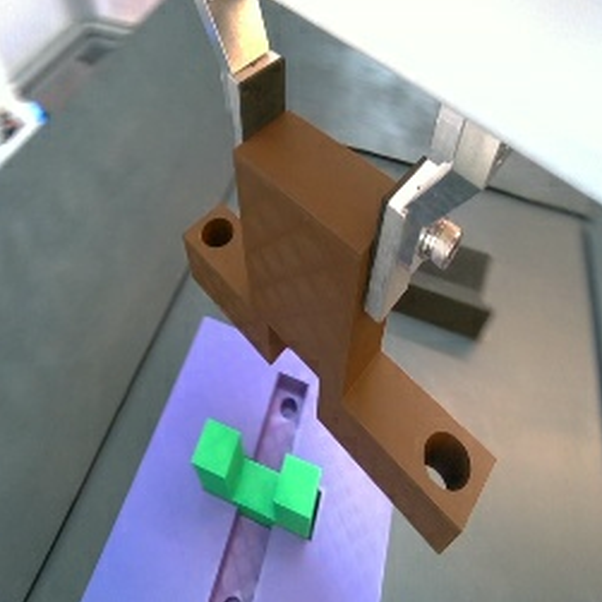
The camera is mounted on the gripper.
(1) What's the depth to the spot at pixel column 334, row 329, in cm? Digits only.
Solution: 15.5
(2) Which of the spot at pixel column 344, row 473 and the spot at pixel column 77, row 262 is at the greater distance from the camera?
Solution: spot at pixel column 77, row 262
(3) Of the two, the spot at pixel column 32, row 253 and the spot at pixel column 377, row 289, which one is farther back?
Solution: spot at pixel column 32, row 253
